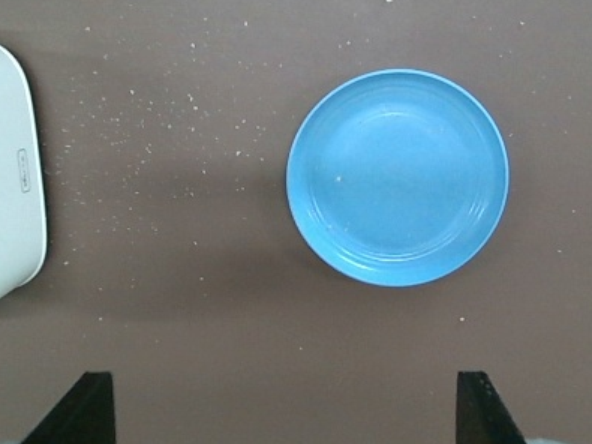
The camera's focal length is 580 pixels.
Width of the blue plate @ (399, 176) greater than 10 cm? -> yes
